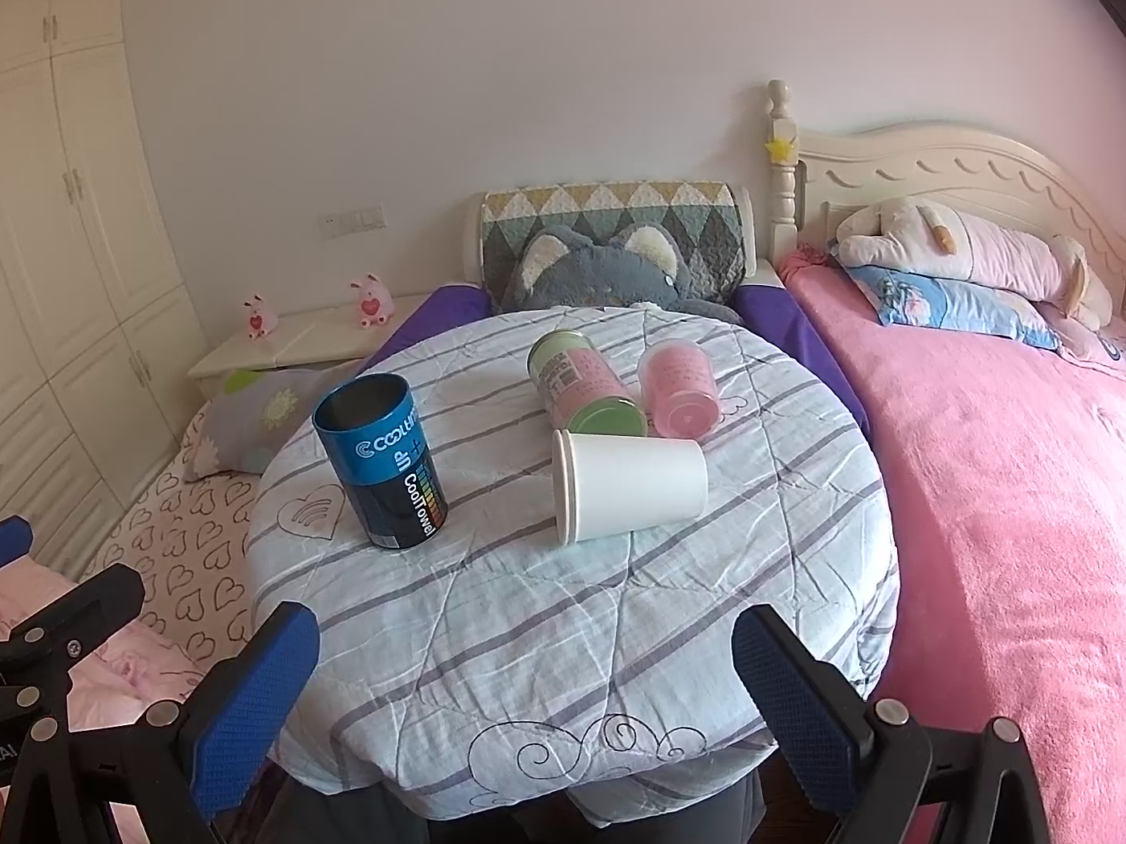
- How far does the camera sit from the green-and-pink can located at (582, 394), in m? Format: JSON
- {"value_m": 0.354}
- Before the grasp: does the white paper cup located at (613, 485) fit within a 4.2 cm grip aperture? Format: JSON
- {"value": false}
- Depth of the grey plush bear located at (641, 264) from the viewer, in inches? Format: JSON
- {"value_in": 39.8}
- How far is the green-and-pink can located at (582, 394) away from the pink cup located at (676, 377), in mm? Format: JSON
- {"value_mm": 80}
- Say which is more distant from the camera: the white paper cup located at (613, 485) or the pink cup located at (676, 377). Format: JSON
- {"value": "pink cup"}
